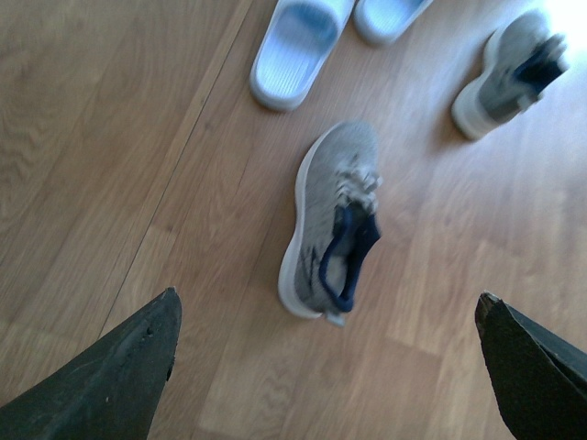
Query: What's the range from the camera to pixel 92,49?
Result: 42.7 cm
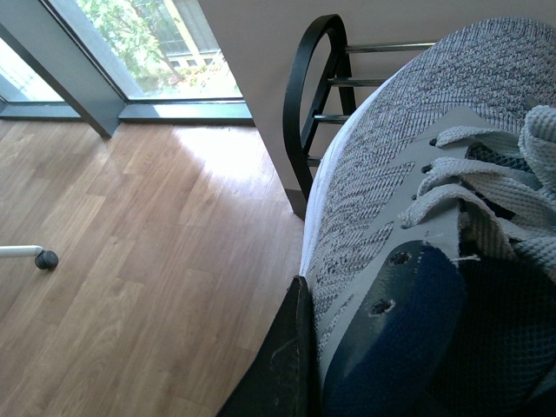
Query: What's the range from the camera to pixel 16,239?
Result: 122.6 cm
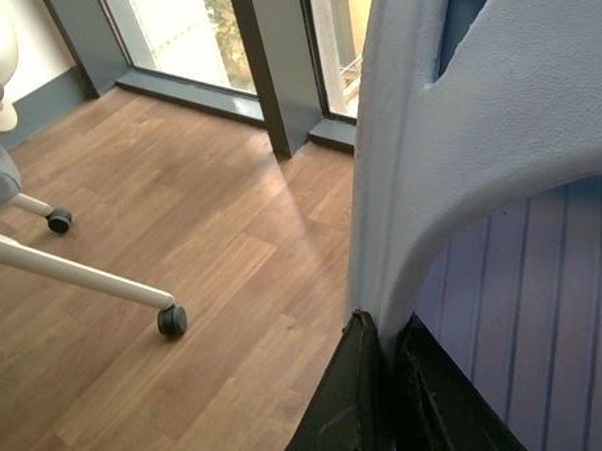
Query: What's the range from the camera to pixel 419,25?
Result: 8.6 cm
